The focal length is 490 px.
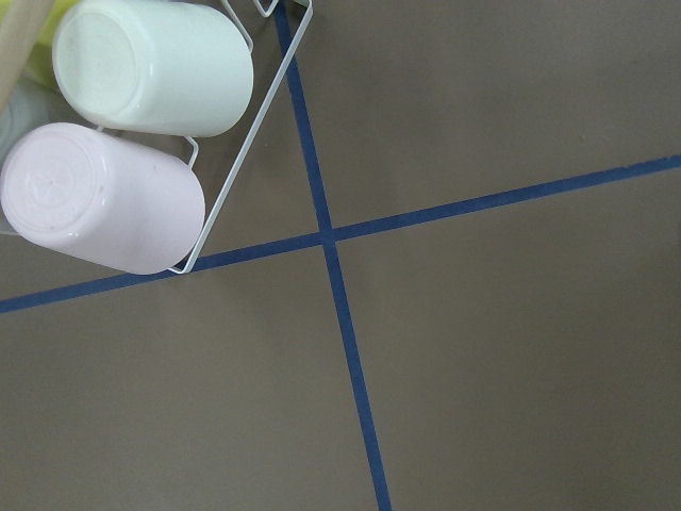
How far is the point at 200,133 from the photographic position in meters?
0.289

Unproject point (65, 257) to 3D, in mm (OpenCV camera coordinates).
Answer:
(-217, -1, 389)

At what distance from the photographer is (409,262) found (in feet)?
1.255

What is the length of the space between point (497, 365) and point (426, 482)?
10.6 centimetres

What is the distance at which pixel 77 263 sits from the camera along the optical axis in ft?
1.274

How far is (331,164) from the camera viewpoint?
384 mm

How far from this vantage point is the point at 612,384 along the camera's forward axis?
38.0 centimetres

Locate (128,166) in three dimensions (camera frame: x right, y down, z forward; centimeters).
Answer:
(-10.2, -4.4, 23.7)

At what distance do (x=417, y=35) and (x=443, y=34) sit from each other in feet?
0.064

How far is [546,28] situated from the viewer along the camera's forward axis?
38.0 cm

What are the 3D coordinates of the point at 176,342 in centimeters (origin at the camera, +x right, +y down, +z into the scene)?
(-12.9, 6.5, 38.7)

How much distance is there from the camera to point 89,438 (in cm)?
38.8

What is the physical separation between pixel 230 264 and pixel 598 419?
0.308 meters

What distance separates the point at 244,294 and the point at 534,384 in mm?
235

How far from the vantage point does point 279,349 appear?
0.385 meters

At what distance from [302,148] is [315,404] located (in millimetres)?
199

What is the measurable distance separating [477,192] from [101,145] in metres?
0.265

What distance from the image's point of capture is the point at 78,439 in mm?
388
